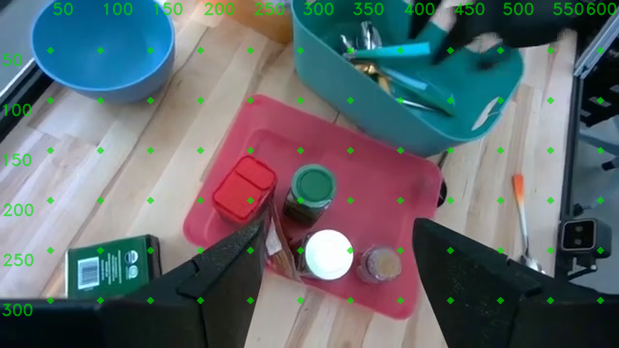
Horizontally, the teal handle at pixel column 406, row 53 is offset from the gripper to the right.
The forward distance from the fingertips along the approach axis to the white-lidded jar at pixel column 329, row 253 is 6 inches.
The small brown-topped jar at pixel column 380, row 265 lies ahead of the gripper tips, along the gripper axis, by 7 inches.
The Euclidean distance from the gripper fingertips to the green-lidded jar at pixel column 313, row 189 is 8 inches.
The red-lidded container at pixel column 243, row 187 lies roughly 9 inches from the fingertips.
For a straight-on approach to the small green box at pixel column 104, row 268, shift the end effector 9 inches left and 6 inches down.
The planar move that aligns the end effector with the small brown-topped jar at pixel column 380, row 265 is 2 inches right and 6 inches down.
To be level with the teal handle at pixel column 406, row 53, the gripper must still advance 16 inches.
